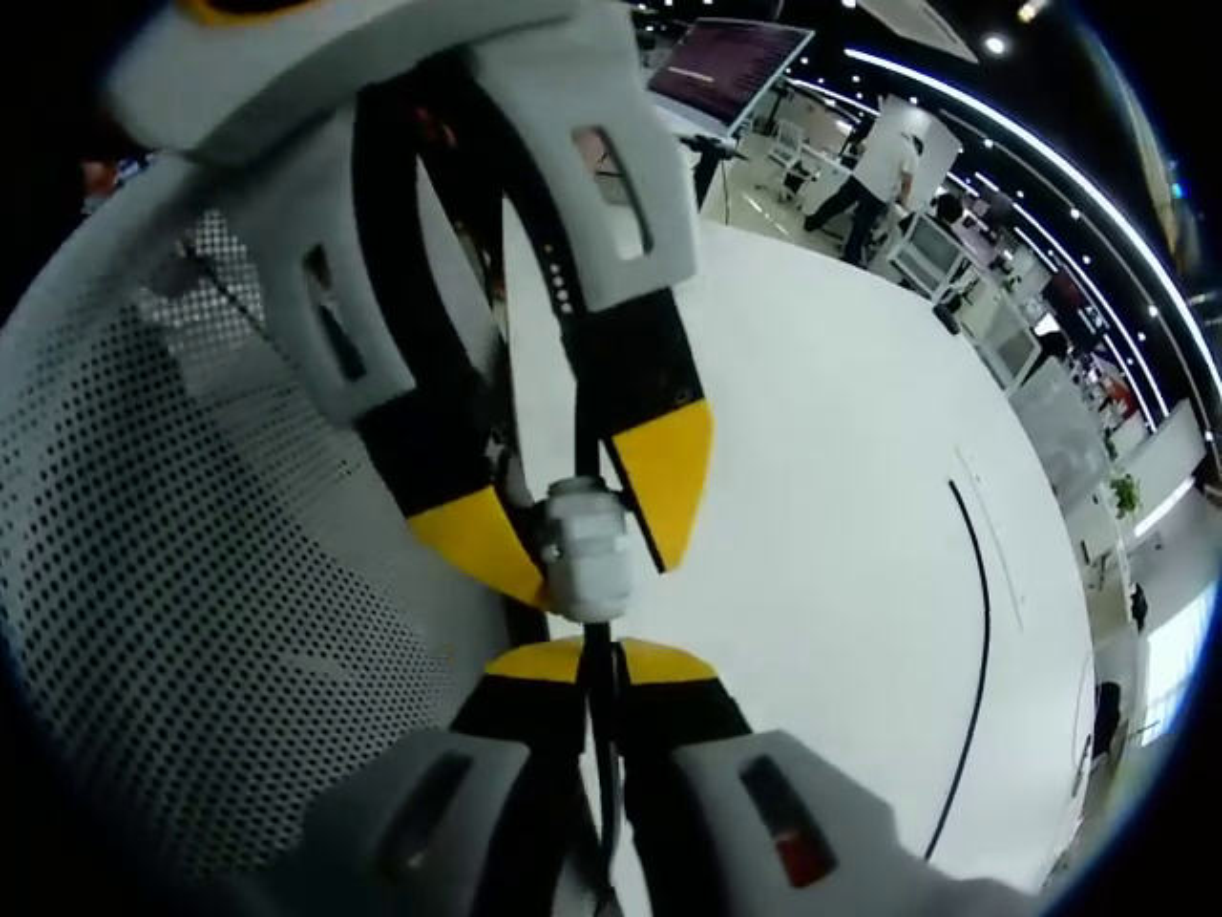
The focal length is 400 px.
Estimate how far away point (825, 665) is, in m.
0.218
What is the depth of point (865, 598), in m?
0.252
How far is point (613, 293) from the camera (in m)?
0.061
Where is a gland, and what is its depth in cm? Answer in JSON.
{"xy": [583, 545], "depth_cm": 7.5}
